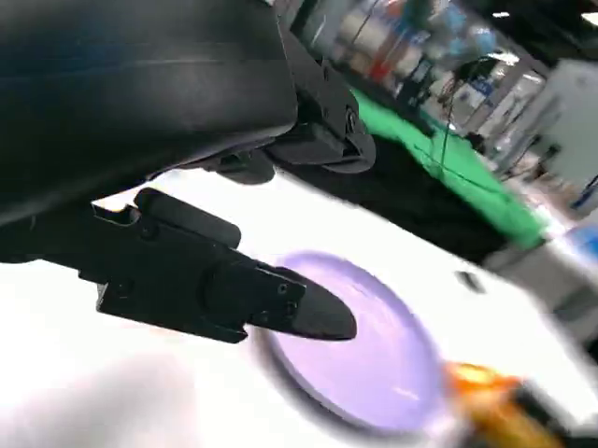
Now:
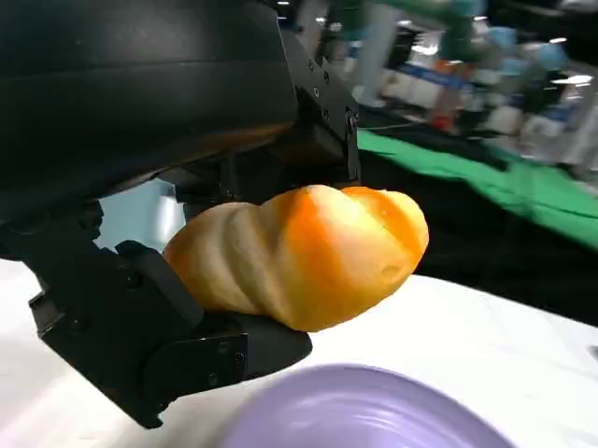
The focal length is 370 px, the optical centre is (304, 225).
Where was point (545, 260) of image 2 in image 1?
[442, 213]
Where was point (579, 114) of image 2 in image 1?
[500, 91]
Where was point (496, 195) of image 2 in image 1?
[420, 157]
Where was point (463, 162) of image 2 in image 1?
[401, 124]
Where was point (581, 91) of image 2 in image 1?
[507, 69]
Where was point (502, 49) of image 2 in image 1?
[451, 29]
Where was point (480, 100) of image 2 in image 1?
[424, 73]
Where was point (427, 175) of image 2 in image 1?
[375, 134]
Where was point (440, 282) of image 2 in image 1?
[371, 216]
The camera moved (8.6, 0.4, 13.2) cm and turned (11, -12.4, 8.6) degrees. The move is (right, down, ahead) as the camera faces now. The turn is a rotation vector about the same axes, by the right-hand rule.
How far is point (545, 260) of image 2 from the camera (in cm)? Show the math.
Match in image 1: (442, 213)
Lens distortion: small
With the camera's turn undone = (442, 213) rotated by (-11, 12.4, -8.6) degrees = (546, 258)
Parallax in y = 258 - 260 = -2 px, too small to triangulate
Estimated depth ~ 66.7 cm
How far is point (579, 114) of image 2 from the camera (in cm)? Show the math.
Match in image 1: (500, 91)
Lens distortion: small
With the camera's turn undone = (500, 91) rotated by (-11, 12.4, -8.6) degrees = (580, 118)
Parallax in y = 118 - 114 = 4 px, too small to triangulate
Estimated depth ~ 459.2 cm
